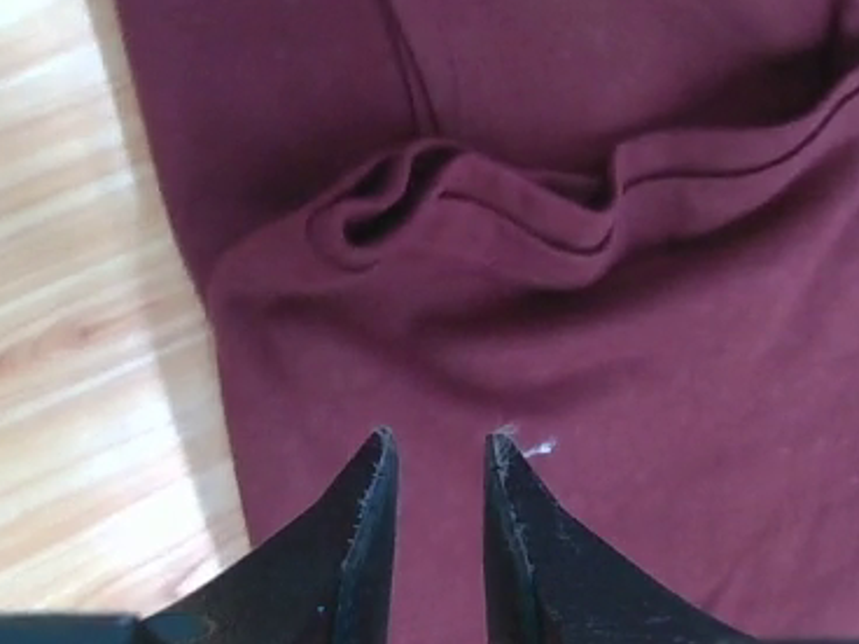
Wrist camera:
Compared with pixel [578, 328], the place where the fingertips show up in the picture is lower.
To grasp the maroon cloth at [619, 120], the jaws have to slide right.
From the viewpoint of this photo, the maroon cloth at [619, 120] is 22.1 cm away.
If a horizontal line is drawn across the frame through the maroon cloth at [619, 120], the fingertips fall below it.
